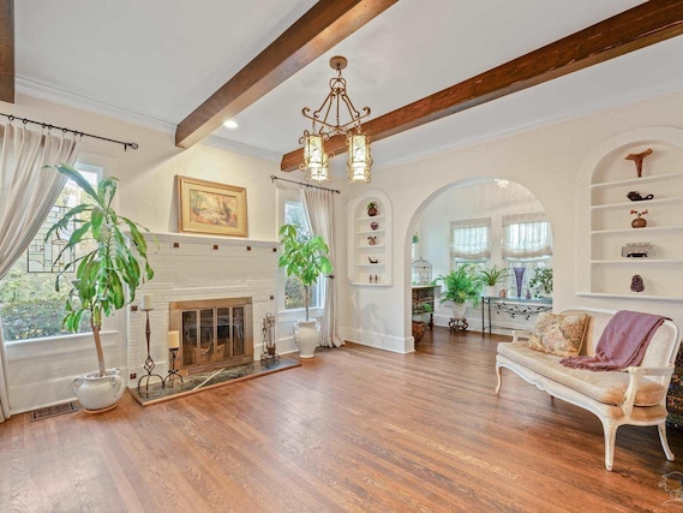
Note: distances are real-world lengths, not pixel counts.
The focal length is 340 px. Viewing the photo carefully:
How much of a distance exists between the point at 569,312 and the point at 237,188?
421cm

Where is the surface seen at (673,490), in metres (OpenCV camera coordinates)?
(1.94, 1.37, 1.96)

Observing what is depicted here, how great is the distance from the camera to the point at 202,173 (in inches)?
171

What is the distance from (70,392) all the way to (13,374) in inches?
19.2

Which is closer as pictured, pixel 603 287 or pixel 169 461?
pixel 169 461

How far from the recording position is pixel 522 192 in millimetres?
6424

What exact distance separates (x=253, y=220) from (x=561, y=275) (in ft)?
13.0

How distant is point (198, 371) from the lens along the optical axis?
13.5 ft

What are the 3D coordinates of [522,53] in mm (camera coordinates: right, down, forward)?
(1448, -1622, 2685)

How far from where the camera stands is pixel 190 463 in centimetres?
228

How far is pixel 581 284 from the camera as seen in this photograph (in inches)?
143

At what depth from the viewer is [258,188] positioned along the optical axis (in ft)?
16.1

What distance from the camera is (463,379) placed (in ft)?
12.9

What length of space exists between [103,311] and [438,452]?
336 cm

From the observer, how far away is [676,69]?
2913mm

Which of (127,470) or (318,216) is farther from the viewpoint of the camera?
(318,216)

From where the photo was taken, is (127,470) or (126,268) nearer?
(127,470)

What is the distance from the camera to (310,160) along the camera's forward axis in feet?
8.48

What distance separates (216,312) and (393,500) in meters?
3.17

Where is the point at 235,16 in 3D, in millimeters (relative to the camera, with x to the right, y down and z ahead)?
(-712, -1618, 2266)

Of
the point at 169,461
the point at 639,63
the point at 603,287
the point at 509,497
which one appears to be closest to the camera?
the point at 509,497

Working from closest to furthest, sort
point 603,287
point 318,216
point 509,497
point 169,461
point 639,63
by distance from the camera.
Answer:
1. point 509,497
2. point 169,461
3. point 639,63
4. point 603,287
5. point 318,216

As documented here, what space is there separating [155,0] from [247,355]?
386cm
